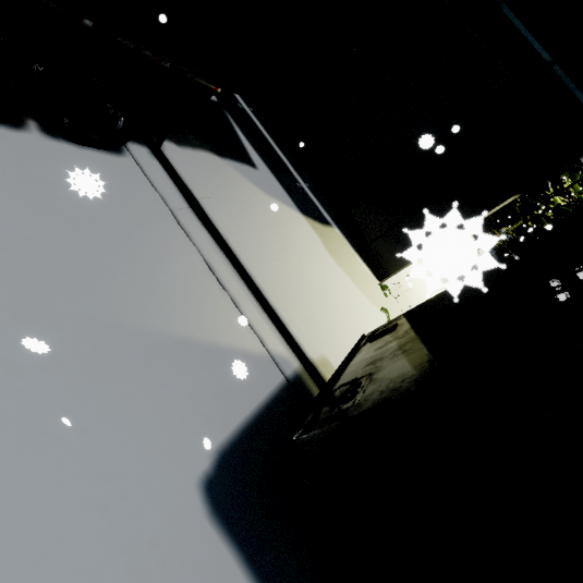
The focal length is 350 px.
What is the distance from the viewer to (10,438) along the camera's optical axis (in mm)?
2557

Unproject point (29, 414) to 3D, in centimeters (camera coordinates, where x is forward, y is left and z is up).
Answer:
(272, 210, -99)

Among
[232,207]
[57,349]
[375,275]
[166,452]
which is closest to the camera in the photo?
[57,349]

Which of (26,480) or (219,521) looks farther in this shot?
(219,521)

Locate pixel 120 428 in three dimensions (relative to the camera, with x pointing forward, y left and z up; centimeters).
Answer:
(314, 157, -125)

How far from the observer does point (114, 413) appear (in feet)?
10.4

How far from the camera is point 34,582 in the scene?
229 cm

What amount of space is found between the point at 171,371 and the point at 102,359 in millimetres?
731

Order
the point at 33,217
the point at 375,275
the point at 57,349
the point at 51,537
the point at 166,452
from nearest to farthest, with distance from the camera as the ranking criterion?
the point at 51,537
the point at 57,349
the point at 166,452
the point at 33,217
the point at 375,275

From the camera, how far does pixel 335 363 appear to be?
563cm

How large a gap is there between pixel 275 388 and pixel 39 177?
3.89 m

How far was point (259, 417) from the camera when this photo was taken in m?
4.33

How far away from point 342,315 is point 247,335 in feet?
7.61

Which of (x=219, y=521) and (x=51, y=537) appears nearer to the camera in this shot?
(x=51, y=537)

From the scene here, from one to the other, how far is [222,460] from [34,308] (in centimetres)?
239

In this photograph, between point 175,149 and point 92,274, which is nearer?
point 92,274

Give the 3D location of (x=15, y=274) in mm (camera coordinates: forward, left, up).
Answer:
(3167, 2613, 166)

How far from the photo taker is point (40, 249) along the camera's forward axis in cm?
346

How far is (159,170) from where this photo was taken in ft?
17.6

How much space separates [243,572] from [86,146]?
538cm

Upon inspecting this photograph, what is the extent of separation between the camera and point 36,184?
3.80 metres

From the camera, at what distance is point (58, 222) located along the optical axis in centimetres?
375

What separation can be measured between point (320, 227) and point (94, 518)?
6.75 metres
